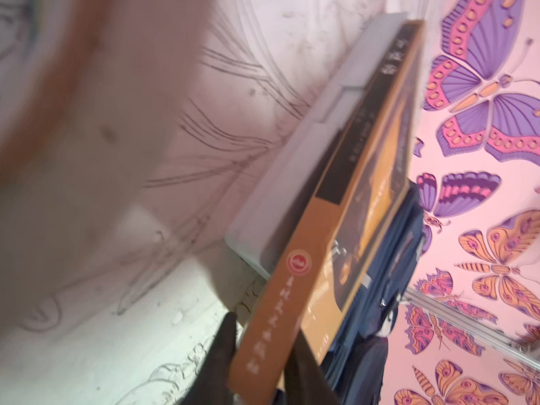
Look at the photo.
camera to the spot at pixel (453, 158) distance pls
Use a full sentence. The camera sees the spot at pixel (453, 158) at a depth of 19.6 in.
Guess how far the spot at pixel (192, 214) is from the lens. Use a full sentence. From the look of it, the spot at pixel (192, 214) is 3.8 in from the camera.
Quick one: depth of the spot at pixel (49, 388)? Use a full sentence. The photo places the spot at pixel (49, 388) at a depth of 2.9 in.
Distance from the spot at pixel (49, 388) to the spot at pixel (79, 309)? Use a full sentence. The 3D distance between the spot at pixel (79, 309) and the spot at pixel (49, 388) comes to 1.1 in.
